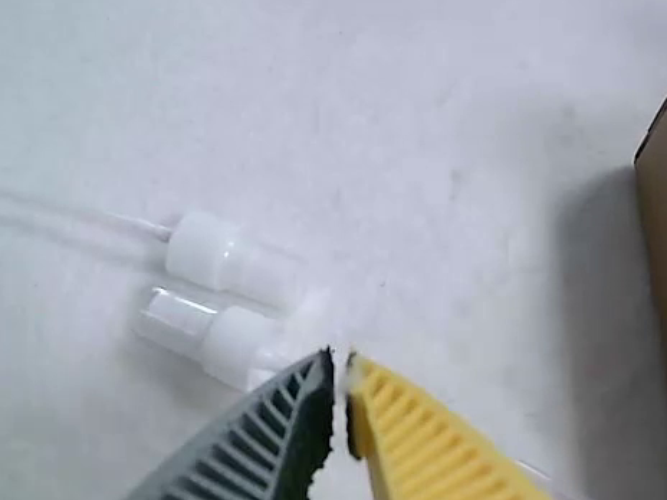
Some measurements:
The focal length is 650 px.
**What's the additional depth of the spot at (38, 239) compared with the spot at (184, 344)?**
around 4.0 centimeters

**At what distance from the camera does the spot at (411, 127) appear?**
around 29.9 centimeters

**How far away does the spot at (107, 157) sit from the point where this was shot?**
around 30.2 centimeters

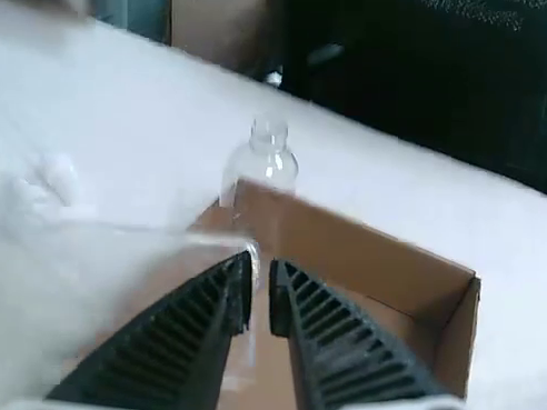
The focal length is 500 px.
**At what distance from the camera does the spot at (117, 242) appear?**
around 34.9 centimeters

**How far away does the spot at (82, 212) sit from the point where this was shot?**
around 36.8 centimeters

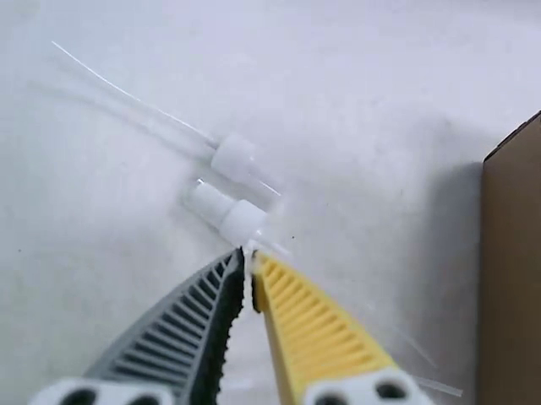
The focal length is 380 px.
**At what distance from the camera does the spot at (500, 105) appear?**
around 26.1 centimeters

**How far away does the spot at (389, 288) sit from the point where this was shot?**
around 20.2 centimeters

